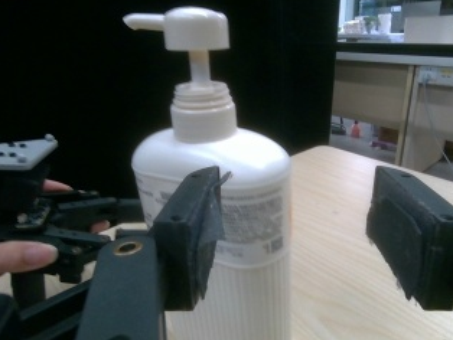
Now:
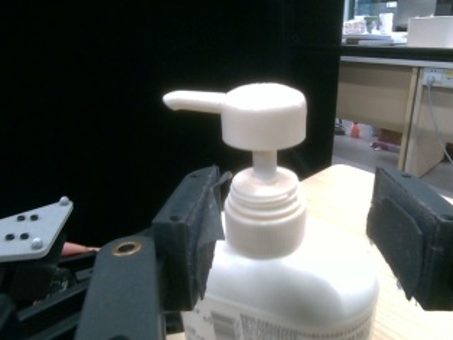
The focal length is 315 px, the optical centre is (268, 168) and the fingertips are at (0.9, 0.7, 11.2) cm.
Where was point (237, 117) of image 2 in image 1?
[172, 24]
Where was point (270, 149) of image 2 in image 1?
[198, 49]
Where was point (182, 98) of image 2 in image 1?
[137, 18]
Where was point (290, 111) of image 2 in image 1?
[214, 20]
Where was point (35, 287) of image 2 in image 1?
[20, 200]
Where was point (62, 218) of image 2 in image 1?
[47, 148]
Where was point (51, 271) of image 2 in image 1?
[34, 187]
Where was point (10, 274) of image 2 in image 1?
out of view
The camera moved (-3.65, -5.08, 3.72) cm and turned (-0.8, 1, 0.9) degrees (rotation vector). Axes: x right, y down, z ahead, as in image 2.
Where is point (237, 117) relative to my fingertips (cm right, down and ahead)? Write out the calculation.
Same point in image 1: (172, 24)
Lens distortion: small
Corrected for the turn = (172, 24) rotated by (0.8, -1, -0.9) degrees = (163, 19)
Parallax in y = 19 - 117 = -98 px
Pixels from centre = 19 - 168 = -149 px
Depth = (focal length * move down - pixels from centre * move ahead) / parallax = (315 * (-5.08) - (-149) * 3.72) / (-98) = (-1600.2 - (-554.28)) / (-98) = -1045.92 / (-98) = 10.7 cm
Right of the camera = (x - centre x) * depth / focal length = (237 - 268) * 10.7 / 315 = -1.1 cm
Down from the camera = (y - centre y) * depth / focal length = (117 - 168) * 10.7 / 315 = -1.7 cm
From the fingertips = (right, down, depth) - fingertips = (-1.1, -1.7, 10.7) - (0.9, 0.7, 11.2) = (-2.0, -2.4, -0.5) cm
Between the fingers? no
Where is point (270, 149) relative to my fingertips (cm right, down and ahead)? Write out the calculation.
Same point in image 1: (198, 49)
Lens distortion: small
Corrected for the turn = (198, 49) rotated by (0.8, -1, -0.9) degrees = (190, 45)
Parallax in y = 45 - 149 = -104 px
Pixels from centre = 45 - 168 = -123 px
Depth = (focal length * move down - pixels from centre * move ahead) / parallax = (315 * (-5.08) - (-123) * 3.72) / (-104) = (-1600.2 - (-457.56)) / (-104) = -1142.64 / (-104) = 11.0 cm
Right of the camera = (x - centre x) * depth / focal length = (270 - 268) * 11.0 / 315 = 0.1 cm
Down from the camera = (y - centre y) * depth / focal length = (149 - 168) * 11.0 / 315 = -0.7 cm
From the fingertips = (right, down, depth) - fingertips = (0.1, -0.7, 11.0) - (0.9, 0.7, 11.2) = (-0.8, -1.4, -0.2) cm
Between the fingers? maybe
